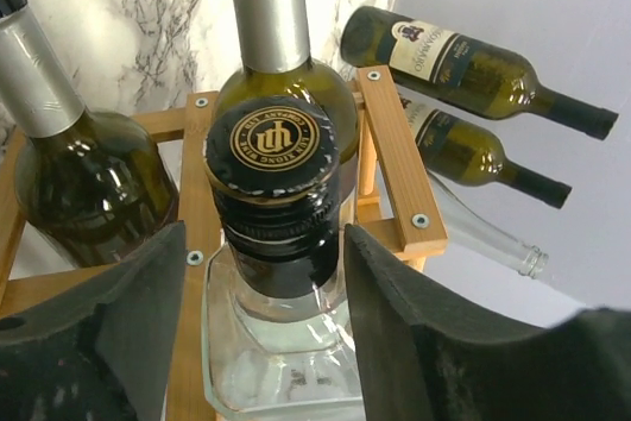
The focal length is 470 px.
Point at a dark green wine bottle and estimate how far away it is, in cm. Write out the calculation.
Pixel: (486, 80)
Endpoints: (344, 33), (613, 123)
Span in the image = √((613 - 344)² + (123 - 33)²) = 284 px
Actual span ≈ 29.2 cm
Depth = focal length · actual span / span in the image = 470 · 29.2 / 284 = 48.3 cm
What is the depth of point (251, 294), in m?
0.149
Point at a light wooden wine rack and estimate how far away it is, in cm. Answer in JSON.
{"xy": [415, 236], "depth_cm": 21.0}
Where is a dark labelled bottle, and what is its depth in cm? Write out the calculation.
Pixel: (460, 151)
Endpoints: (469, 186), (491, 134)
Span in the image = √((491 - 469)² + (186 - 134)²) = 56 px
Actual span ≈ 6.8 cm
Depth = focal length · actual span / span in the image = 470 · 6.8 / 56 = 57.1 cm
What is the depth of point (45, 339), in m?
0.062
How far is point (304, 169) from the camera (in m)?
0.104
